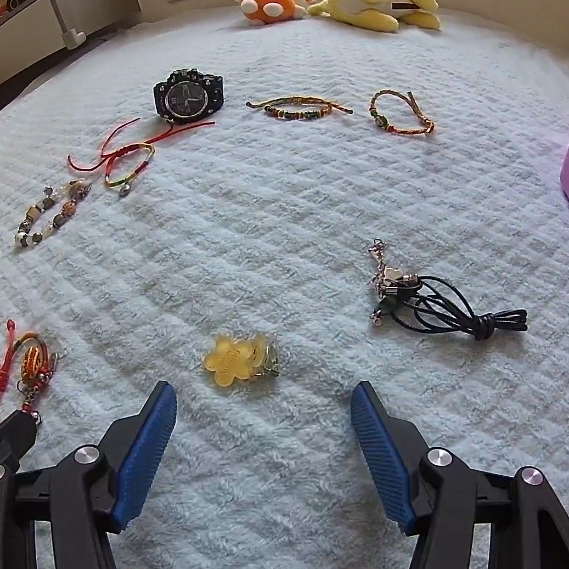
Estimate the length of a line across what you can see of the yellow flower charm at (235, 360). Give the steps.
Physical size ≈ 2.6 cm
Endpoints: (203, 361), (265, 360)
Apparent size = sqrt((265 - 203)^2 + (361 - 360)^2) = 62 px
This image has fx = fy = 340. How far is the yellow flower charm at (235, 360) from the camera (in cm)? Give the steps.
Distance from the camera = focal length * physical size / apparent size = 340 * 2.6 / 62 = 14.3 cm
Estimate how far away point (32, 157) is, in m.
0.303
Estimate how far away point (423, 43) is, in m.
0.368
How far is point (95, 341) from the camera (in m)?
0.152
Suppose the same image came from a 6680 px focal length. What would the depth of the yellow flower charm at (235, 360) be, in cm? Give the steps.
Distance from the camera = focal length * physical size / apparent size = 6680 * 2.6 / 62 = 280.1 cm
